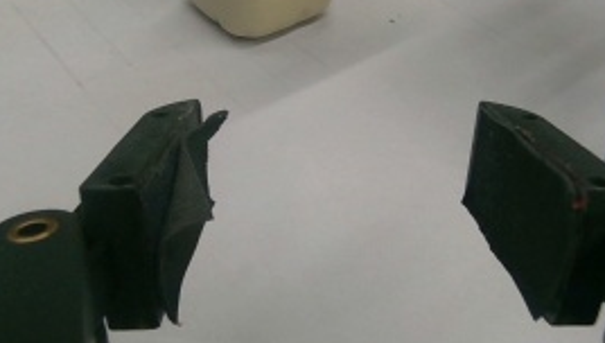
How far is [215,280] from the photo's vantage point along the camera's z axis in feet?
0.656

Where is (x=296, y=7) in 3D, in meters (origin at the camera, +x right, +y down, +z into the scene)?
(-0.003, -0.100, 0.299)

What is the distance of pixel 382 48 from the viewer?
311 millimetres

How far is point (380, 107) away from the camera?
274mm

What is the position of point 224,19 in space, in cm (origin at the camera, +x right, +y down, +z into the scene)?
(-4.7, -9.2, 29.7)

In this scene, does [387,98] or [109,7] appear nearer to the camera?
[387,98]

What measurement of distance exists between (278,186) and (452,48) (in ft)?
0.529

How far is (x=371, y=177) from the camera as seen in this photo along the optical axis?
0.789ft

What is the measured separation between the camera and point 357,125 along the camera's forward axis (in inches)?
10.38

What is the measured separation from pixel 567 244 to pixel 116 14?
311 millimetres

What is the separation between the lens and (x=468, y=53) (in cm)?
31.4

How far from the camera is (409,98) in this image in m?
0.281

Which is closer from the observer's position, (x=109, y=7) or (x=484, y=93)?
(x=484, y=93)

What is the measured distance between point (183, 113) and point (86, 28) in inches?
9.59

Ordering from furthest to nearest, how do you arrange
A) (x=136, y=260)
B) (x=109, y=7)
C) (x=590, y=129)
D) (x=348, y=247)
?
(x=109, y=7) > (x=590, y=129) > (x=348, y=247) > (x=136, y=260)

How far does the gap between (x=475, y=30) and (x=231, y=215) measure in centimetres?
21.9

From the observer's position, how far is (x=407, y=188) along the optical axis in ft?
0.779

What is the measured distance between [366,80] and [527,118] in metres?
0.196

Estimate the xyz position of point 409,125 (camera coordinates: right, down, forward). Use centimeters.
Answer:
(5.9, -2.5, 26.6)

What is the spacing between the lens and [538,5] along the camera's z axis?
1.179 feet

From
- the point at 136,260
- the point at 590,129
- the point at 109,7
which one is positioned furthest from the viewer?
the point at 109,7

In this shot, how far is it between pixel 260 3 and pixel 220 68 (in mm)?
44

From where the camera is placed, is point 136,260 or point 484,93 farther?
point 484,93
